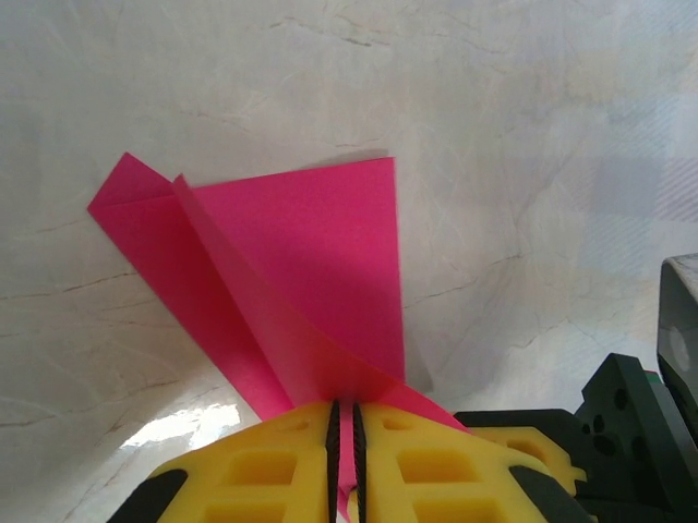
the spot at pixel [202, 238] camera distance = 92 mm
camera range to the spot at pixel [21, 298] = 75 mm
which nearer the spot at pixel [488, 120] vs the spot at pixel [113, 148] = the spot at pixel [113, 148]
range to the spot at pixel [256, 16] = 95 mm
